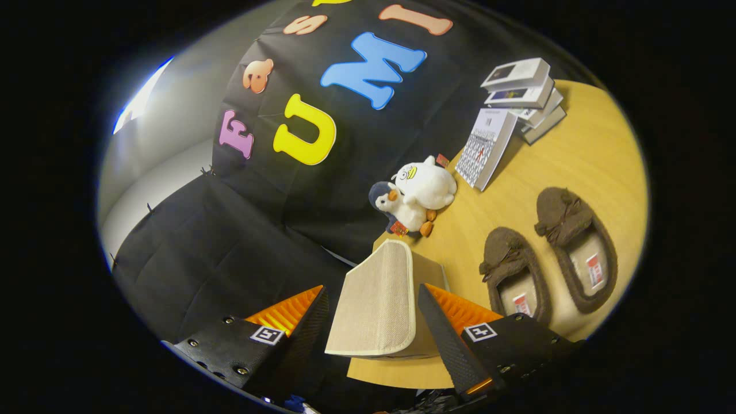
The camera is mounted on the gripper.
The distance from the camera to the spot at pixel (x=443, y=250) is 19.4 inches.
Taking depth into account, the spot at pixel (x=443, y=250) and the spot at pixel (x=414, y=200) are 7.8 inches apart.
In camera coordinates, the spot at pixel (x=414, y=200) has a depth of 22.8 inches.
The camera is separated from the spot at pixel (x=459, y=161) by 22.0 inches.
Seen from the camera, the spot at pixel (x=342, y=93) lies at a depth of 23.0 inches.
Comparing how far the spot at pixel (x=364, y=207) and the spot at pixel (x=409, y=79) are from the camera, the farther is the spot at pixel (x=364, y=207).
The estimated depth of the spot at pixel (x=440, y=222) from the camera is 22.3 inches.
